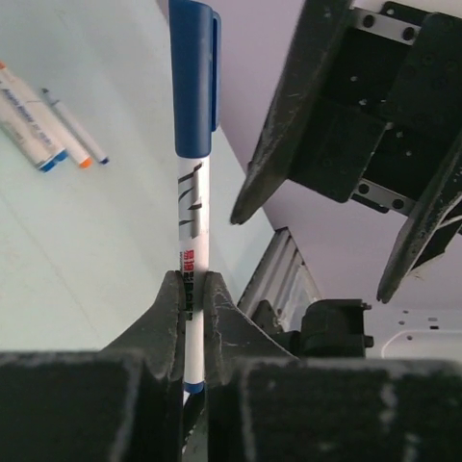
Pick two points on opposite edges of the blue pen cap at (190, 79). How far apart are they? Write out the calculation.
True size ≈ 1.3 cm
Opposite edges: (172, 79), (218, 79)
Apparent size = 218 - 172 = 46 px
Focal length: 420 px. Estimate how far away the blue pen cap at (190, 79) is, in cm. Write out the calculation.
Distance = focal length × true size / apparent size = 420 × 1.3 / 46 = 11.9 cm
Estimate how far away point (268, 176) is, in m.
0.19
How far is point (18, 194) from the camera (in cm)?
32.4
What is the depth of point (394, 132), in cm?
21.5
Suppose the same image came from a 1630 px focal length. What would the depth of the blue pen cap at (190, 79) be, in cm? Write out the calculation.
Distance = focal length × true size / apparent size = 1630 × 1.3 / 46 = 46.1 cm
